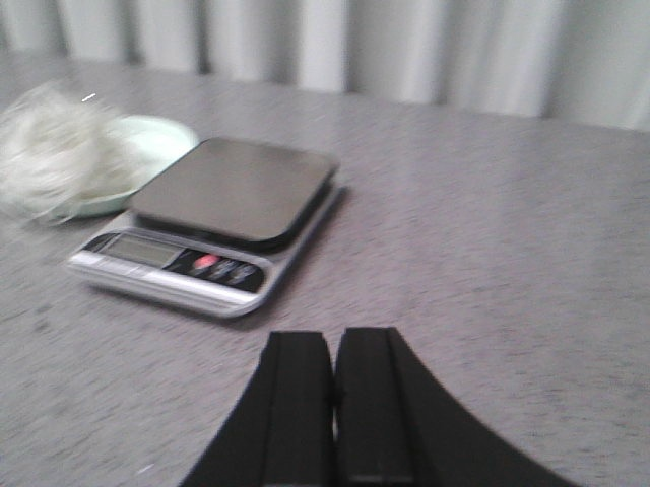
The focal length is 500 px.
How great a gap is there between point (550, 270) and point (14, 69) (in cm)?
76.3

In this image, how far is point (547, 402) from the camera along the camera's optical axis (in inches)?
11.40

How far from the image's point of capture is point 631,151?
0.556 m

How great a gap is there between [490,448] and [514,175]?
18.87 inches

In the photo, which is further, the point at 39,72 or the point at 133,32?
the point at 133,32

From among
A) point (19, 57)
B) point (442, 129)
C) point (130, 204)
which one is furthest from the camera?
point (19, 57)

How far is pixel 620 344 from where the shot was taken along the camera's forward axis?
0.326m

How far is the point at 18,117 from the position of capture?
420 millimetres

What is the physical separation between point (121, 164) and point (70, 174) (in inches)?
1.71

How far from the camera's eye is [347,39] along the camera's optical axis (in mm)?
677

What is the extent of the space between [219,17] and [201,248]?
50.2cm

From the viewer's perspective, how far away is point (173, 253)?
356 millimetres

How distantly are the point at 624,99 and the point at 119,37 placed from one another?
72.4cm

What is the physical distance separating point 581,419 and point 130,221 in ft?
1.082

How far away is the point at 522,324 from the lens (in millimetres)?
338

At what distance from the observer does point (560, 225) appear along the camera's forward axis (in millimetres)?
436

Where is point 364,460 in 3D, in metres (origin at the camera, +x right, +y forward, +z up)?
(0.006, 0.073, -0.033)

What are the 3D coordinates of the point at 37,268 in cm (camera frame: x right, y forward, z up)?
(-21.0, 37.2, -2.7)

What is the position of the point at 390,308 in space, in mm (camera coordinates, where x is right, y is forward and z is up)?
(48, 347, -54)

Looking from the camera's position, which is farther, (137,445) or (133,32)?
(133,32)

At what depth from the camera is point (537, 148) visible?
22.05 inches

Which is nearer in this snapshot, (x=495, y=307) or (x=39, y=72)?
(x=495, y=307)

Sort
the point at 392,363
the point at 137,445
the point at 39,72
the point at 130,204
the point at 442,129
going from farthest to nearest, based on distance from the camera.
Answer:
the point at 39,72 → the point at 442,129 → the point at 130,204 → the point at 137,445 → the point at 392,363
